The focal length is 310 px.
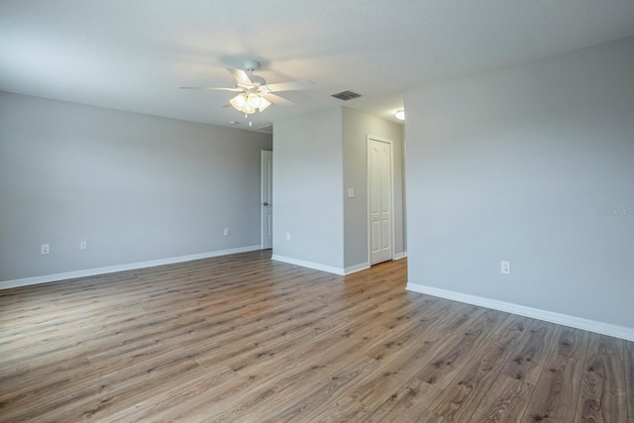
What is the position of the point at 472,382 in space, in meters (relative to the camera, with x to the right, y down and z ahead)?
(0.96, 1.06, 1.90)

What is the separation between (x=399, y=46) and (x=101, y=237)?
4.76 metres

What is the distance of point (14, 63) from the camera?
3000mm

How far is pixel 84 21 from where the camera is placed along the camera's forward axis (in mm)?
2270

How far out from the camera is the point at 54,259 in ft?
13.9

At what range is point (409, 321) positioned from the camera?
282 cm

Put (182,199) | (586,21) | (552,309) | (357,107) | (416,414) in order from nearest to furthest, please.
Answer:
1. (416,414)
2. (586,21)
3. (552,309)
4. (357,107)
5. (182,199)

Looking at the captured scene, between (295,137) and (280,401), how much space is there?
4.09m

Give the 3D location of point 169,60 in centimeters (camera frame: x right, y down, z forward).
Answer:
(-140, -144, 292)

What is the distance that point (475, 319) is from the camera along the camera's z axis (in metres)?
2.87

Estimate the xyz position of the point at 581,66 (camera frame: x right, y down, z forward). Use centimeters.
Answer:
(231, -127, 268)

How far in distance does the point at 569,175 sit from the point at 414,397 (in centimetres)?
239

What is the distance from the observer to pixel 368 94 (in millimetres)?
3926

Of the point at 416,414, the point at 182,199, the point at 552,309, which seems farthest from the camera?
the point at 182,199

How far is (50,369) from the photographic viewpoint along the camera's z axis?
6.83 feet

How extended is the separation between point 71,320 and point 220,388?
2.02 meters

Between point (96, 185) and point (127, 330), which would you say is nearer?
point (127, 330)

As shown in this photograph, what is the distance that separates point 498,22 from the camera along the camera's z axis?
7.51 feet

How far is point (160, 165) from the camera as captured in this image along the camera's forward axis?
16.8 ft

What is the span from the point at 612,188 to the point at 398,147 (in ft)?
11.0

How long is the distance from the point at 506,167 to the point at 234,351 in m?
3.01

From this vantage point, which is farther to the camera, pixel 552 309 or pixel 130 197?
pixel 130 197
